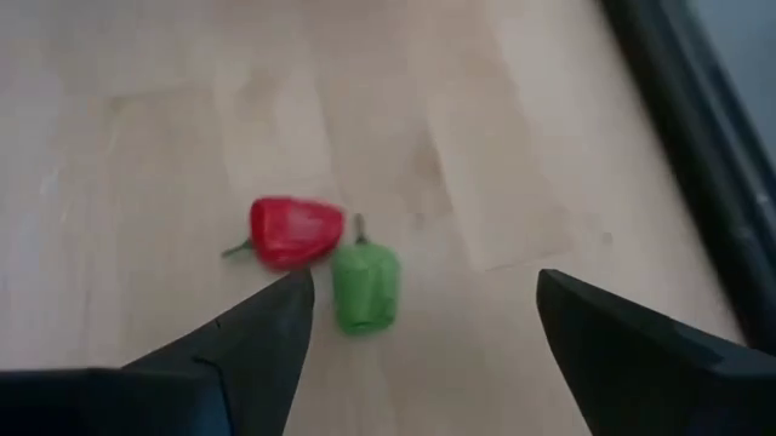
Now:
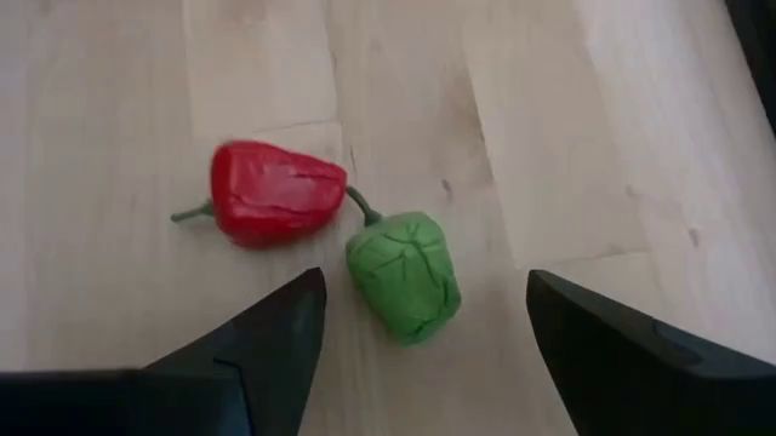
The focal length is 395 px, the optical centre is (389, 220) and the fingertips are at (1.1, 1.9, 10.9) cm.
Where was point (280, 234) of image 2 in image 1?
[300, 258]
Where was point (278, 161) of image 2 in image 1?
[297, 210]
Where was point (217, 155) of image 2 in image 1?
[253, 208]
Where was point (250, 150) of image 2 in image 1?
[277, 204]
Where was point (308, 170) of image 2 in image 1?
[318, 213]
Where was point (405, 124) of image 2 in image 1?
[383, 172]
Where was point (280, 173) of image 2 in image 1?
[299, 218]
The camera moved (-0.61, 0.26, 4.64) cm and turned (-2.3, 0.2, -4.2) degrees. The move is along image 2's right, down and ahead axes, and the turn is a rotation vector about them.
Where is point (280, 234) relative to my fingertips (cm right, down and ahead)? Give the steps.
Match in image 1: (300, 258)
Lens distortion: small
With the camera's turn undone = (300, 258) rotated by (2.3, -0.2, 4.2) degrees = (297, 235)
Disparity in x = 297 - 280 = 17 px
Pixels from centre = 297 - 389 = -92 px
Depth = (focal length * move right - pixels from centre * move ahead) / disparity = (395 * (-0.61) - (-92) * 4.64) / 17 = (-240.95 - (-426.88)) / 17 = 185.93 / 17 = 10.9 cm
Right of the camera = (x - centre x) * depth / focal length = (280 - 389) * 10.9 / 395 = -3.0 cm
Down from the camera = (y - centre y) * depth / focal length = (234 - 220) * 10.9 / 395 = 0.4 cm
Offset = (right, down, depth) - fingertips = (-3.0, 0.4, 10.9) - (1.1, 1.9, 10.9) = (-4.1, -1.5, 0.0) cm
Between the fingers? maybe
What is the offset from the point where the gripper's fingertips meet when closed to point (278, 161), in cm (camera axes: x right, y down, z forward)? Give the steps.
Match in image 1: (297, 210)
Lens distortion: small
With the camera's turn undone = (297, 210) rotated by (2.3, -0.2, 4.2) degrees = (297, 187)
Disparity in y = 187 - 161 = 26 px
Pixels from centre = 187 - 220 = -33 px
Depth = (focal length * move down - pixels from centre * move ahead) / disparity = (395 * 0.26 - (-33) * 4.64) / 26 = (102.7 - (-153.12)) / 26 = 255.82 / 26 = 9.8 cm
Right of the camera = (x - centre x) * depth / focal length = (278 - 389) * 9.8 / 395 = -2.8 cm
Down from the camera = (y - centre y) * depth / focal length = (161 - 220) * 9.8 / 395 = -1.5 cm
Offset = (right, down, depth) - fingertips = (-2.8, -1.5, 9.8) - (1.1, 1.9, 10.9) = (-3.9, -3.4, -1.1) cm
Between the fingers? no
